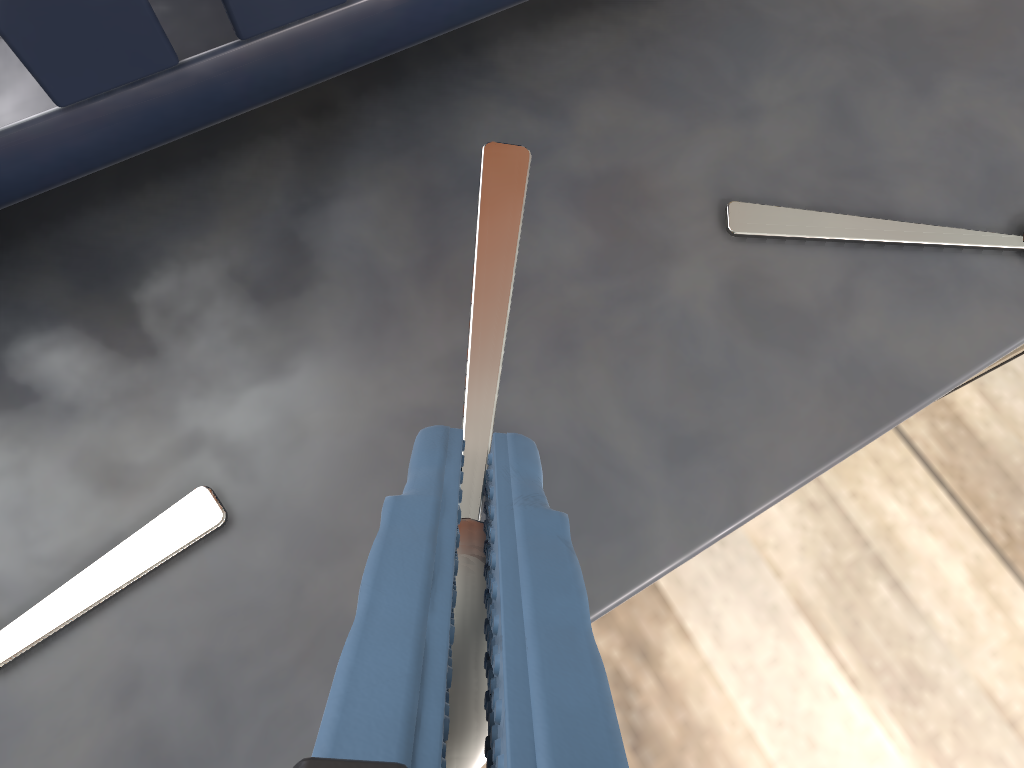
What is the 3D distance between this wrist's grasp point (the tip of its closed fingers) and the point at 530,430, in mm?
64

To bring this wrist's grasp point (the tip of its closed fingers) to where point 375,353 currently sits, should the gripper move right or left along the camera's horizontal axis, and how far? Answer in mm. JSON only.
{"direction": "left", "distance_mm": 39}

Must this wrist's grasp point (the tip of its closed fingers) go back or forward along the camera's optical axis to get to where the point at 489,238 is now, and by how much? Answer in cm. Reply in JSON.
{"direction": "forward", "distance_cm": 2.7}

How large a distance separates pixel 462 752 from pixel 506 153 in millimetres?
163

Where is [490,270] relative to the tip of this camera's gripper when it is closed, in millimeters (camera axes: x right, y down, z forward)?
(3, -52, 23)

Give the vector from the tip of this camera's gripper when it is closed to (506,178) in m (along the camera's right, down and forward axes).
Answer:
(0.008, -0.082, 0.035)

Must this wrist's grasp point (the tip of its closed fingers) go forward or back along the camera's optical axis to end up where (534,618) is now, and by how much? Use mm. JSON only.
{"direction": "back", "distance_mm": 69}

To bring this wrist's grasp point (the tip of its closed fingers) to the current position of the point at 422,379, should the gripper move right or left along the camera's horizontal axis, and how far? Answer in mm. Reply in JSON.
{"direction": "left", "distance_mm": 22}

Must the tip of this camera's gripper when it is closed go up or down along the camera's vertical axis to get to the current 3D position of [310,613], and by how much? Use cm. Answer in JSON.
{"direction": "down", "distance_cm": 5.2}

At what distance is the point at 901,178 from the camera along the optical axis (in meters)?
0.275

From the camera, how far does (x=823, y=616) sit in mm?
1081

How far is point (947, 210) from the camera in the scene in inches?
10.62

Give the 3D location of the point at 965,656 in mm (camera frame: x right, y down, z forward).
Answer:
(728, 437, 1067)

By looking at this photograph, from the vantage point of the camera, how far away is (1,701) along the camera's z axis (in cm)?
19.3

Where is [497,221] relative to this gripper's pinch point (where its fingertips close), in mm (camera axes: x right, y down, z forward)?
(5, -67, 29)

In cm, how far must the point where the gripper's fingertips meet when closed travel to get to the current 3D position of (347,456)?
7.3

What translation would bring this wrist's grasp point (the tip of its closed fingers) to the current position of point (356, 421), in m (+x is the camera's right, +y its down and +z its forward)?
(-0.044, -0.006, 0.061)

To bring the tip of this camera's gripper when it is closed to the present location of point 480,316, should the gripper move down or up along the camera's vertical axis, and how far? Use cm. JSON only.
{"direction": "up", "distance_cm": 3.8}
